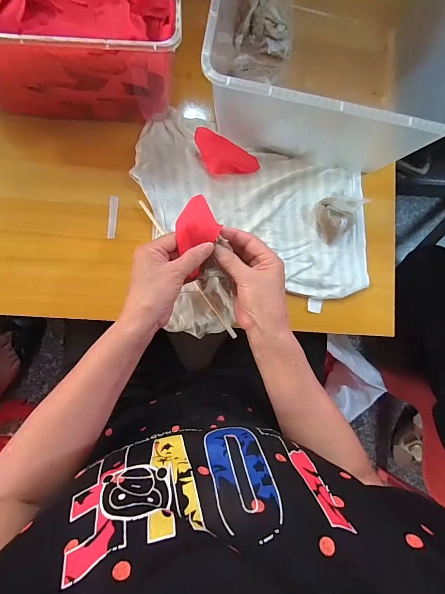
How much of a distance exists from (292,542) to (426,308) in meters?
0.62

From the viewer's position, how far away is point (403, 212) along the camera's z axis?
3.412ft

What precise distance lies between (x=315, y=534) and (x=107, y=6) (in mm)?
546

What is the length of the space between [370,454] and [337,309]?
736mm

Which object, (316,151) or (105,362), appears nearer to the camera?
(105,362)

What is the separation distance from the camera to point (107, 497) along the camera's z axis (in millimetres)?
219

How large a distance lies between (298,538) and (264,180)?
41.5 cm

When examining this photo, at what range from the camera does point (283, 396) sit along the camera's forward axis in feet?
1.19

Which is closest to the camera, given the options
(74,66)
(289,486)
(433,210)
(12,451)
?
(289,486)

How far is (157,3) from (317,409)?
1.686 ft

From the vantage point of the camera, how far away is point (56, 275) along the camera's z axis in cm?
41.8

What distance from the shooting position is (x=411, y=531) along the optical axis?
21.4 cm

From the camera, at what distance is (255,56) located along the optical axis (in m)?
0.46

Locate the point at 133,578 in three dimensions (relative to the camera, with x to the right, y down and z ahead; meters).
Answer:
(-0.048, 0.152, 0.168)

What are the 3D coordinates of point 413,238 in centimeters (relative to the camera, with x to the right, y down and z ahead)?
(61.0, -18.5, 99.3)

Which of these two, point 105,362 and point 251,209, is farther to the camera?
point 251,209

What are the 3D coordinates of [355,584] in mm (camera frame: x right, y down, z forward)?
(75, 162, 175)

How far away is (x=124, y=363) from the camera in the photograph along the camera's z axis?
32.5 cm

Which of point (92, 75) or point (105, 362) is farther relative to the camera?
point (92, 75)

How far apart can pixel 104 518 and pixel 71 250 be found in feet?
1.08

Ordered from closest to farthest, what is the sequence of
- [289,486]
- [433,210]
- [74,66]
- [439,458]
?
[289,486]
[74,66]
[439,458]
[433,210]

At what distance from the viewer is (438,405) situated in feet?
2.01

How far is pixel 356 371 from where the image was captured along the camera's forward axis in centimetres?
75.3
